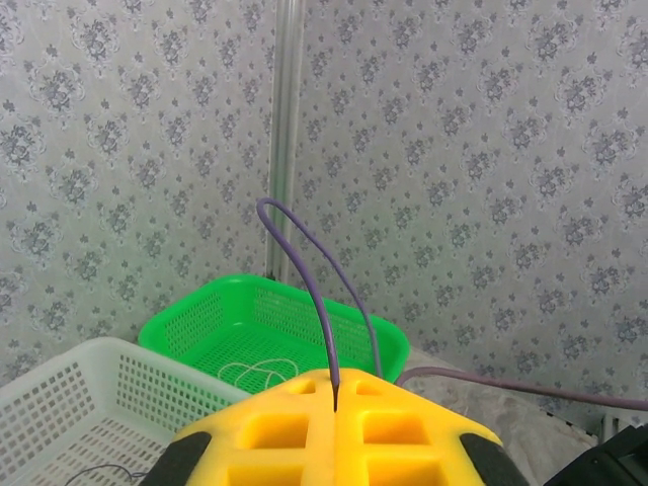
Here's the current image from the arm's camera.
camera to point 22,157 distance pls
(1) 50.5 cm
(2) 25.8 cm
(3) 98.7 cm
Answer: 1
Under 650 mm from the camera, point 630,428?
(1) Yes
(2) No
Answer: 1
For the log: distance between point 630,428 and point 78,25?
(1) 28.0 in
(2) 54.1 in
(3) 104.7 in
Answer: 1
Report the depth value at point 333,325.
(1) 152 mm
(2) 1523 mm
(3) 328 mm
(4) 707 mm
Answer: 4
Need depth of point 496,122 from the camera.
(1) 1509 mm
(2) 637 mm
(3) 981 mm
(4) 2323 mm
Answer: 2
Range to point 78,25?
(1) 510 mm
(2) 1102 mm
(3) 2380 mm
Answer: 1
